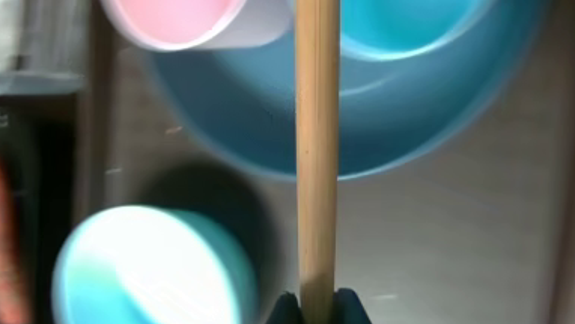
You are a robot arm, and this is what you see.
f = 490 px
**Question:** What's the 3D distance the spot at pixel (188, 2) to the spot at pixel (410, 264)?
**Answer:** 17.6 centimetres.

**Question:** For this photo, is the spot at pixel (188, 2) or the spot at pixel (307, 92) closer to the camera?
**Answer:** The spot at pixel (307, 92).

**Question:** What's the z-distance of the spot at pixel (324, 207) from the camera?
**Answer:** 8.7 centimetres.

**Question:** Which is more close to camera, the spot at pixel (410, 264) or the spot at pixel (68, 241)?
**Answer:** The spot at pixel (410, 264).

**Question:** How far back from the lens is the spot at pixel (396, 137)?
**Answer:** 23.5 centimetres.

**Question:** Give me the direct distance from the spot at pixel (307, 92) to the spot at pixel (324, 207).
**Answer:** 2.1 centimetres.

**Question:** Where along the depth axis is the spot at pixel (262, 308), counting from the camera?
**Answer:** 30.3 centimetres.

**Question:** how far between the spot at pixel (396, 137) and the spot at pixel (262, 308)
**Answer:** 14.0 centimetres.

